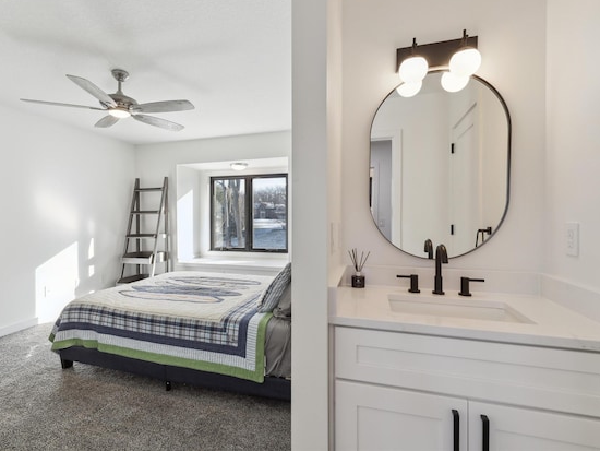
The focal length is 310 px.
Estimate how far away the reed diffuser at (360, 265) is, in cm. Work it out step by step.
Opposite edges: (357, 249), (351, 286)
True size ~ 20.2 cm
Apparent size = sqrt((357 - 351)**2 + (286 - 249)**2) = 37 px
Depth = focal length * true size / apparent size = 310 * 20.2 / 37 = 169.2 cm
